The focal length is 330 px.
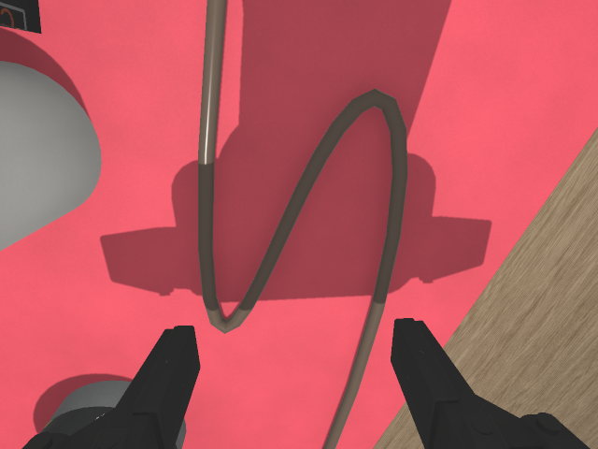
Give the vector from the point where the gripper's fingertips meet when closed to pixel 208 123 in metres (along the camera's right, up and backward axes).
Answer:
(-0.031, 0.078, -0.003)

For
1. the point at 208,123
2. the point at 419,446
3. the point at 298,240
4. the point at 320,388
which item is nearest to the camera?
the point at 208,123

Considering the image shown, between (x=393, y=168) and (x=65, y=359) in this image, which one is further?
(x=65, y=359)

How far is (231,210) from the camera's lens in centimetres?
13.7

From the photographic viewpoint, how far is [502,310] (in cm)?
109.1

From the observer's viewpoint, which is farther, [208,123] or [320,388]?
[320,388]

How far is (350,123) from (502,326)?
1.263 meters

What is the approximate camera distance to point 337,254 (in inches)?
5.78

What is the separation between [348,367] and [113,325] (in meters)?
0.118

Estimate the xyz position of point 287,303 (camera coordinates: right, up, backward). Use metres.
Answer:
(-0.006, -0.037, -0.155)

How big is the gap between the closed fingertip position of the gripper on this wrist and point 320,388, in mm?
78

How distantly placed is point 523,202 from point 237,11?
0.137 m

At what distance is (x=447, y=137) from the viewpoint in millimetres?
130

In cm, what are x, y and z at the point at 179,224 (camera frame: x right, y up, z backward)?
(-5.0, 0.0, -13.8)

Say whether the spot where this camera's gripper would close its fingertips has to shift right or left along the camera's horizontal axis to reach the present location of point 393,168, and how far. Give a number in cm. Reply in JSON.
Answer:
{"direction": "right", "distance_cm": 3.9}

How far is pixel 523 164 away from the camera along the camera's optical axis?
0.446 feet

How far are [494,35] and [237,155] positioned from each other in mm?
103

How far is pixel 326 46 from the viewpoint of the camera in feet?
0.381

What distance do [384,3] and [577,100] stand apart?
0.085 meters

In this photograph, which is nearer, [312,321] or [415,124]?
[415,124]

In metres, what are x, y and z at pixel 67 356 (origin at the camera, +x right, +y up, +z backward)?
(-0.112, -0.064, -0.159)

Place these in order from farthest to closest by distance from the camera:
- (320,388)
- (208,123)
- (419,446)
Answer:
(419,446), (320,388), (208,123)

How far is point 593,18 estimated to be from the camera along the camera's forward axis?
0.385ft

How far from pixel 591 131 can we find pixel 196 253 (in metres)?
0.170

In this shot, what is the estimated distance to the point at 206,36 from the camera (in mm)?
109

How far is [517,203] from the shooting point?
142mm

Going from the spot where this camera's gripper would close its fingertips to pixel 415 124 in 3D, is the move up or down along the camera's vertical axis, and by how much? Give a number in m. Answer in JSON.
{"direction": "up", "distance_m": 0.080}
